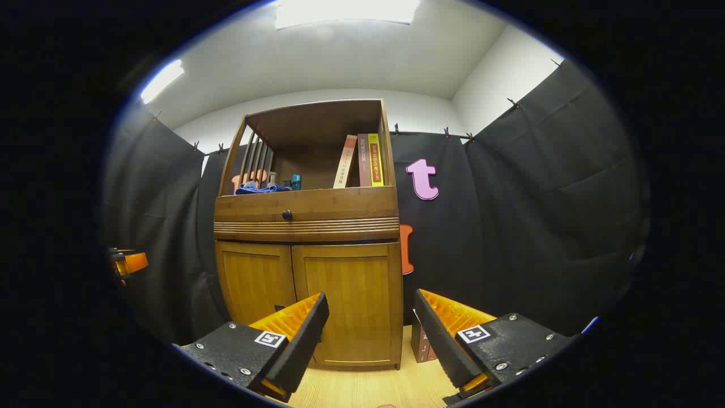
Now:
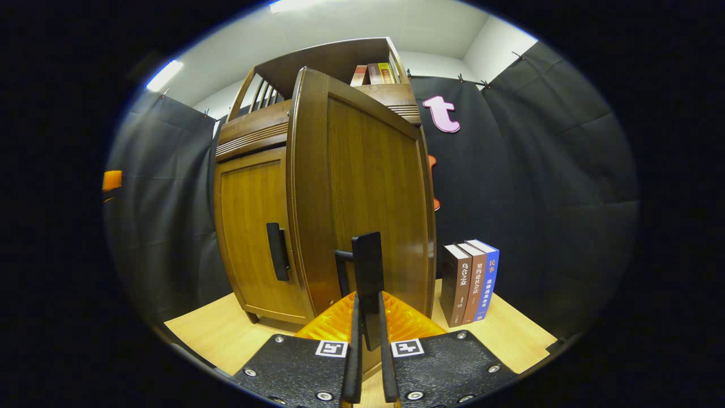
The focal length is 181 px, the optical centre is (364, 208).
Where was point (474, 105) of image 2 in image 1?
[455, 165]
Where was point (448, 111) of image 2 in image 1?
[429, 176]
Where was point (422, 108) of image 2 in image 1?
[405, 176]
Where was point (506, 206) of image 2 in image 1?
[475, 265]
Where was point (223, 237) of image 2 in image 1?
[228, 303]
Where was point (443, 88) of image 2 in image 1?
[428, 146]
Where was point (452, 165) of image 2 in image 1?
[426, 234]
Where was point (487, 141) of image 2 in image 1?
[463, 205]
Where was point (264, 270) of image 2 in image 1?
hidden
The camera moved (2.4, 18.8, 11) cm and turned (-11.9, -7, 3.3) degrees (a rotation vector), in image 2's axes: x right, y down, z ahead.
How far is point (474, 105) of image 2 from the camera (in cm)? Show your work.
Match in image 1: (455, 165)
Lens distortion: too large to triangulate
Estimated depth ≈ 87.2 cm
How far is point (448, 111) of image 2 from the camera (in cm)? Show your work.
Match in image 1: (429, 176)
Lens distortion: too large to triangulate
Estimated depth ≈ 89.1 cm
